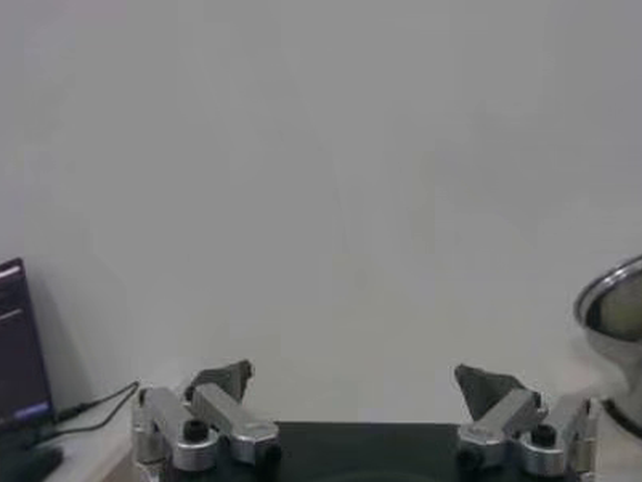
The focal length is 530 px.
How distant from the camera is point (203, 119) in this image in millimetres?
775

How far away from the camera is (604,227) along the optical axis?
0.697 metres

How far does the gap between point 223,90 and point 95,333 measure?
420 millimetres

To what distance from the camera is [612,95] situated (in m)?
0.680

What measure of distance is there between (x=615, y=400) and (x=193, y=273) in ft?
1.920

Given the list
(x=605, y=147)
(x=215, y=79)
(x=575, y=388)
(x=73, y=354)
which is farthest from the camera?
(x=73, y=354)

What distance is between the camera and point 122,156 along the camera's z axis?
0.797 m

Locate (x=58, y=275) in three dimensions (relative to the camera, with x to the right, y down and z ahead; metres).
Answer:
(-0.407, 0.053, 0.826)

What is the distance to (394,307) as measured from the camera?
0.752 m

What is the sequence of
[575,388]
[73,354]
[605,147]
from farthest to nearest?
[73,354] → [605,147] → [575,388]

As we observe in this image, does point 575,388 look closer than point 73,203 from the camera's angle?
Yes

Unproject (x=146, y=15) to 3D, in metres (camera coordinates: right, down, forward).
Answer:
(-0.254, -0.329, 0.776)

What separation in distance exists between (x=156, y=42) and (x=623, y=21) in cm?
64.1

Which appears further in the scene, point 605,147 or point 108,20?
point 108,20

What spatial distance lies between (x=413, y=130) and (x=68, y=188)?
52.6cm

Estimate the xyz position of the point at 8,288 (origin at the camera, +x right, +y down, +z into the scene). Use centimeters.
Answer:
(-46.3, 7.0, 79.2)

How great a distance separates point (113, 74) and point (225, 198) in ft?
0.821

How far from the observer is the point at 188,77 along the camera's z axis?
77.3 cm

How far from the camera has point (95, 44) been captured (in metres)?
0.790

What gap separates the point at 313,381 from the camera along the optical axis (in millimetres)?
777

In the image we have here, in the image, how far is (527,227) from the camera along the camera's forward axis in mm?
714

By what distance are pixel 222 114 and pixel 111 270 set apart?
0.291 meters

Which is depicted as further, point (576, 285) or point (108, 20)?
point (108, 20)
